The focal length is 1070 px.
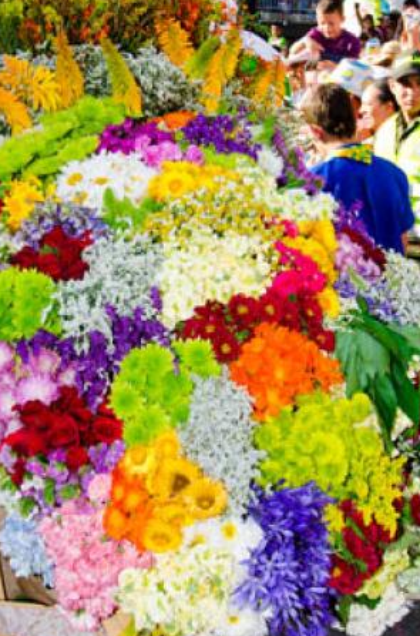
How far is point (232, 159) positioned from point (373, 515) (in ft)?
3.44

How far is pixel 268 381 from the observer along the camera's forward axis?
230 cm

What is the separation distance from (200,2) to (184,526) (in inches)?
80.3

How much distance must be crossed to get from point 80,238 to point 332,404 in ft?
2.33

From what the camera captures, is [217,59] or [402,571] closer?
[402,571]

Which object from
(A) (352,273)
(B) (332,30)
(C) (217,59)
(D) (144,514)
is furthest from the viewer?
(B) (332,30)

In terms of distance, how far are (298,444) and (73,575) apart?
0.53 meters

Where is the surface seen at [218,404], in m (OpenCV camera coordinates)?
(0.02, 0.18, 2.25)

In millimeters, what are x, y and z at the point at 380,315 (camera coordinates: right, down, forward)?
(414, -5, 2619)

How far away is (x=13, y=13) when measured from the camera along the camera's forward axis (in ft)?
10.3

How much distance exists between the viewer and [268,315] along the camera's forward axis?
2.41 m

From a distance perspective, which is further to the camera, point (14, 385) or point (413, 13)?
point (413, 13)

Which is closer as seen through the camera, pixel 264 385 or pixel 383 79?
pixel 264 385

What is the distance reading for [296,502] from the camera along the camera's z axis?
2.16 metres

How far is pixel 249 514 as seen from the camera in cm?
217

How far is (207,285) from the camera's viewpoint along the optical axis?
2.44m

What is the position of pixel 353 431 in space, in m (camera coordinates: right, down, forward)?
(0.31, 0.24, 2.30)

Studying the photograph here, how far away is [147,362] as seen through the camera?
7.40 ft

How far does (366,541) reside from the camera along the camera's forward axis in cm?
223

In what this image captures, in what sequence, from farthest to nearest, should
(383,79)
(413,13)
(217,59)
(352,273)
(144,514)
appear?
(413,13) > (383,79) > (217,59) > (352,273) > (144,514)

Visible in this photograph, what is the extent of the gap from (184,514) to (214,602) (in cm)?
18

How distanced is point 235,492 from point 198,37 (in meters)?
1.86

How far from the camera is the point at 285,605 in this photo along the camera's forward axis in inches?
82.4
